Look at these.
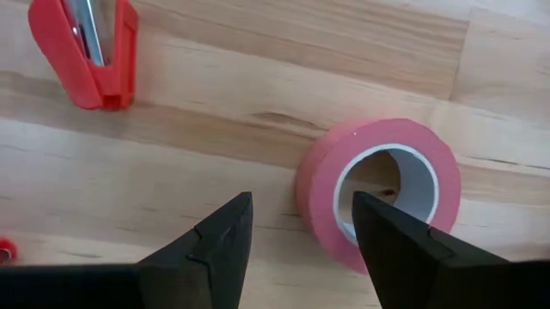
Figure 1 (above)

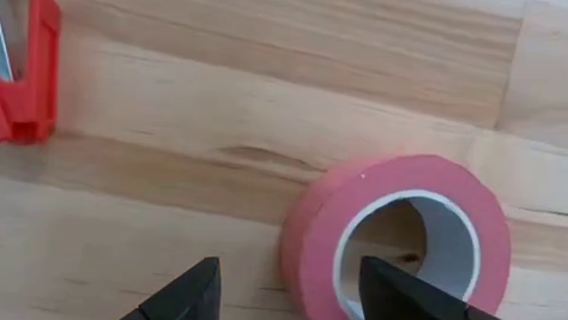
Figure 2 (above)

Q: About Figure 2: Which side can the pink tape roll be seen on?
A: Right
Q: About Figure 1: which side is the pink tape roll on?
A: Right
